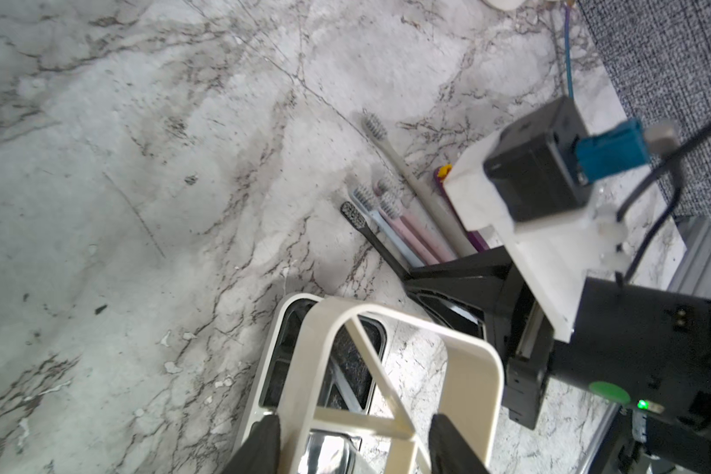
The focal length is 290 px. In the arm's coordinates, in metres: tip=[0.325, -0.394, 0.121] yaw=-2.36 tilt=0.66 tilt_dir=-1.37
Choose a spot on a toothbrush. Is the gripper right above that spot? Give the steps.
Toothbrush: at (449, 225)
Going straight down, the gripper lands at: (288, 358)
Gap right in the image ≈ 0.133 m
Gap up in the image ≈ 0.090 m
Image right, in the arm's axes = (cos(yaw), sin(yaw)) = (cos(-2.36), sin(-2.36)) = (-0.710, -0.704)
Image up, in the arm's axes = (-sin(yaw), cos(yaw)) = (0.704, -0.710)
Move = gap right * image right + gap up * image up = 0.133 * (-0.710, -0.704) + 0.090 * (0.704, -0.710) = (-0.031, -0.158) m
New position = tip + move = (0.325, -0.394) + (-0.031, -0.158) = (0.294, -0.552) m
Length of the move = sqrt((-0.031)^2 + (-0.158)^2) = 0.161 m
Lined up (within 0.02 m)? 0.161 >= 0.02, so no
